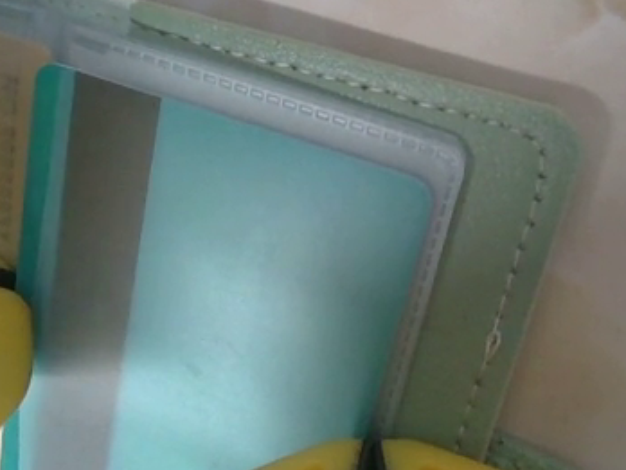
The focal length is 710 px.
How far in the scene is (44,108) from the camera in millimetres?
104

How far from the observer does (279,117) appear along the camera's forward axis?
0.090 m

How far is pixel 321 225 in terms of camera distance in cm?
9.1

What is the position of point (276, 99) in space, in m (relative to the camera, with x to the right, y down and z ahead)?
(-0.005, -0.017, 0.089)

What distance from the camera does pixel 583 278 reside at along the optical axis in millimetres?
81

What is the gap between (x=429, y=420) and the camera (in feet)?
0.302

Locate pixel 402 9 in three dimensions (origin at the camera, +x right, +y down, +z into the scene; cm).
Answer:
(1.0, -2.6, 8.1)

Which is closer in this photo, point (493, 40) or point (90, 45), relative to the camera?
point (493, 40)

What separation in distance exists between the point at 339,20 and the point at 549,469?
0.062m

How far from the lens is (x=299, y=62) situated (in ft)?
0.290

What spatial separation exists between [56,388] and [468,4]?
0.280ft

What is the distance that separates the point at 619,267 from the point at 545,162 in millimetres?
15

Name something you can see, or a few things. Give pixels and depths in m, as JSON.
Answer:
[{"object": "card holder", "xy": [511, 215], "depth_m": 0.082}]

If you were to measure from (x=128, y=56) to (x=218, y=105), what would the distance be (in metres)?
0.015

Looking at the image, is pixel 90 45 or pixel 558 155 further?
pixel 90 45

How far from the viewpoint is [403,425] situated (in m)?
0.094

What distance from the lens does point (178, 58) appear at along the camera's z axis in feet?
0.306
